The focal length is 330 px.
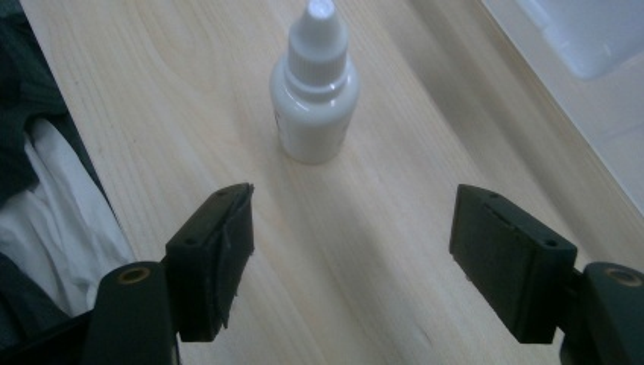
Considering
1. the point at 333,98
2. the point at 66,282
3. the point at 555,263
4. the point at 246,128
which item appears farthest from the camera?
the point at 66,282

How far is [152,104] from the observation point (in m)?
0.156

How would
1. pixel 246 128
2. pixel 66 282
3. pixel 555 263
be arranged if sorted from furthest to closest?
pixel 66 282 > pixel 246 128 > pixel 555 263

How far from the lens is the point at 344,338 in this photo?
140mm

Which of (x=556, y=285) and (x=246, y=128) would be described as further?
(x=246, y=128)

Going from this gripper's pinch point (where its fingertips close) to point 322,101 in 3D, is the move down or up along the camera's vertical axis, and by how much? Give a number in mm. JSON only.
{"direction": "up", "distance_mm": 32}

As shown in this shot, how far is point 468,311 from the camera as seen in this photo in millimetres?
145

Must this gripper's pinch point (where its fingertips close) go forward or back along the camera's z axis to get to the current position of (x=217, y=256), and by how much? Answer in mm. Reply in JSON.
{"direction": "back", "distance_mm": 40}

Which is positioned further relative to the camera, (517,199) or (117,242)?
(117,242)

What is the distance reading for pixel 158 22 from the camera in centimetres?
16.6

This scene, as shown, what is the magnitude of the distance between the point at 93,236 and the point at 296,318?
0.151 metres

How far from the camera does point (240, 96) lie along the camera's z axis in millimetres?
159

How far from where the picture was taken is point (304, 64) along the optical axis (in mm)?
90

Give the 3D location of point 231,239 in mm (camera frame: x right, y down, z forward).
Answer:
(-22, 14, 81)

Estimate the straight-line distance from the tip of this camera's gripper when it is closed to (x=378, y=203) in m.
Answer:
0.044

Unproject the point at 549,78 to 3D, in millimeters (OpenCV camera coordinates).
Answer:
(119, -54, 172)

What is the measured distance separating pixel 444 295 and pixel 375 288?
0.031 meters

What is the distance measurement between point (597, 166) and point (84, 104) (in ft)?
0.824

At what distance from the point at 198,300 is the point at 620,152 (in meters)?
0.205

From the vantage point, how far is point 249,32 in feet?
0.547

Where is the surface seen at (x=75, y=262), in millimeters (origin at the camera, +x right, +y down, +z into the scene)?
(-151, 49, 200)

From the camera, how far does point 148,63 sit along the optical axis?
0.527ft

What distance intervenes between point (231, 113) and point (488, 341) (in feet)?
0.509

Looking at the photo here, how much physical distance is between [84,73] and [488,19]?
0.208 metres

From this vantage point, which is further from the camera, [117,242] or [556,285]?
[117,242]

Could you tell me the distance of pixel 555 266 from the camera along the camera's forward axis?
67 mm

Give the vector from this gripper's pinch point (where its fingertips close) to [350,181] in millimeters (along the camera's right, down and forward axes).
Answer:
(5, -7, 42)
